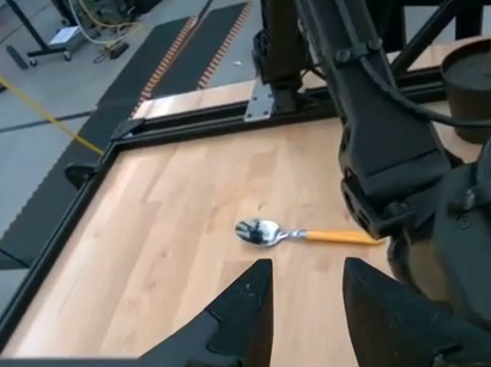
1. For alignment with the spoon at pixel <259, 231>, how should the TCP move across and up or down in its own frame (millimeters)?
Move 31 mm left and 149 mm down.
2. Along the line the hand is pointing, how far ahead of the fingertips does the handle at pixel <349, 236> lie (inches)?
Approx. 13.5 in.
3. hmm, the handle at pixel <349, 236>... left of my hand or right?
That's right.
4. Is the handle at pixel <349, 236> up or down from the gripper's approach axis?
The gripper should go down.
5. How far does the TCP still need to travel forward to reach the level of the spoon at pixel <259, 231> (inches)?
About 15.0 in.
